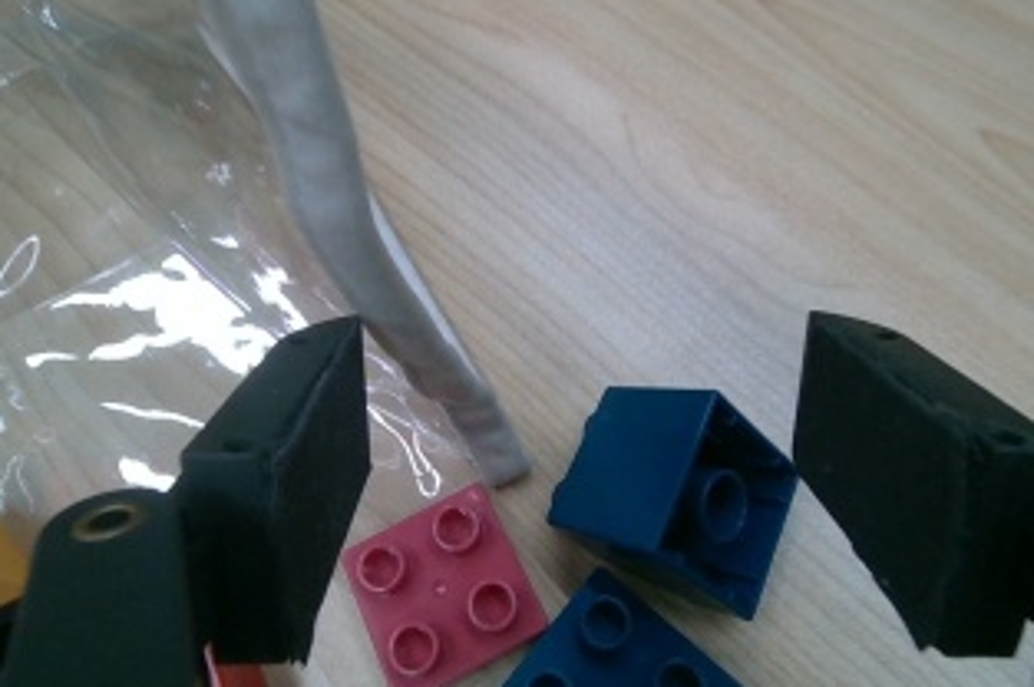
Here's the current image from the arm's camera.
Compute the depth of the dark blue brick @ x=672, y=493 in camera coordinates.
0.121 m

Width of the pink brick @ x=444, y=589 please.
0.031 m

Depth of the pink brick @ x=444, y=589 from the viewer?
0.137 m

